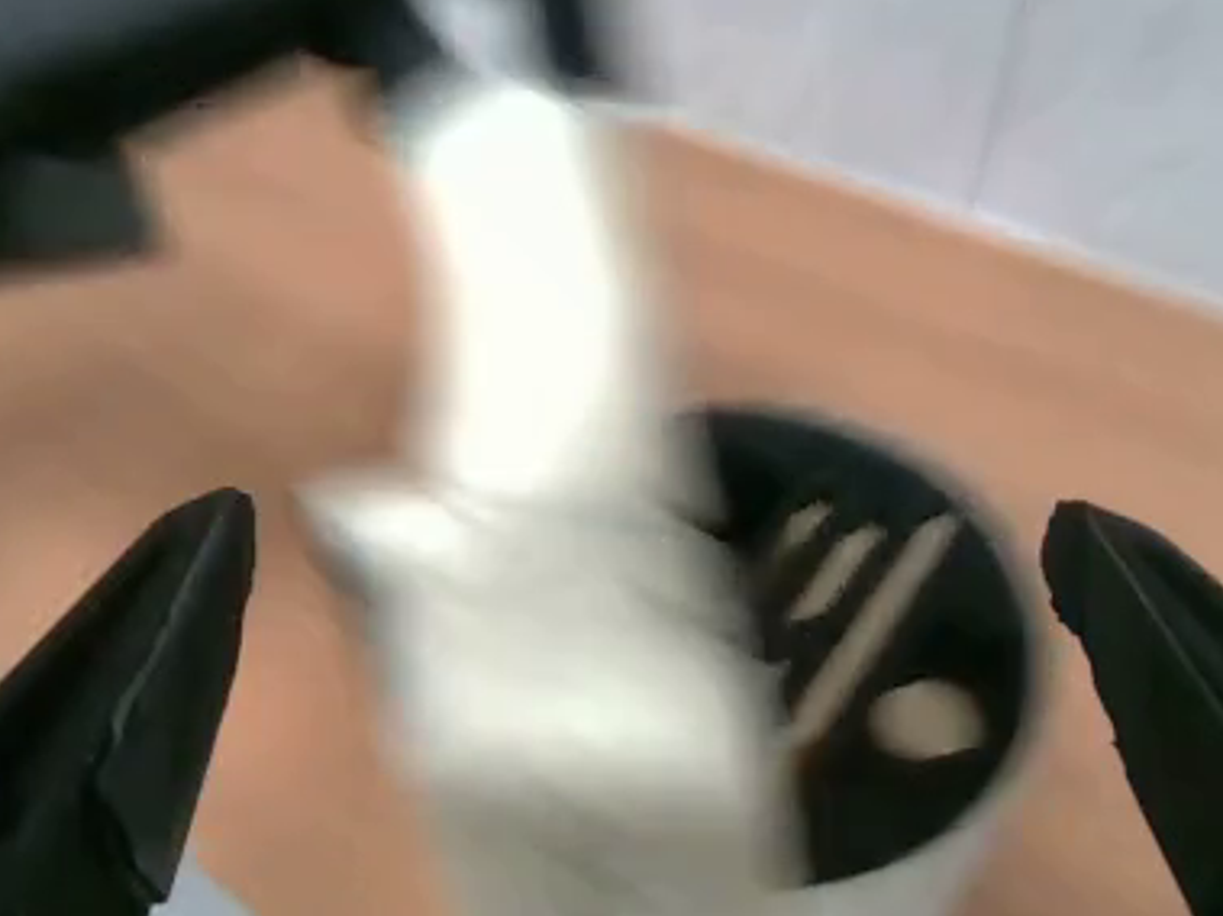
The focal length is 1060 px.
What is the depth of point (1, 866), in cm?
6.9
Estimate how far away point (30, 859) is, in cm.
7.0
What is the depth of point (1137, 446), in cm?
54.5
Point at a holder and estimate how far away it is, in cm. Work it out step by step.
Position in the image: (876, 672)
Edge pixels: (785, 743), (1034, 704)
Apparent size = sqrt((1034 - 785)^2 + (743 - 704)^2) = 252 px
Physical size: about 5.4 cm
Distance = focal length * physical size / apparent size = 1060 * 5.4 / 252 = 22.7 cm
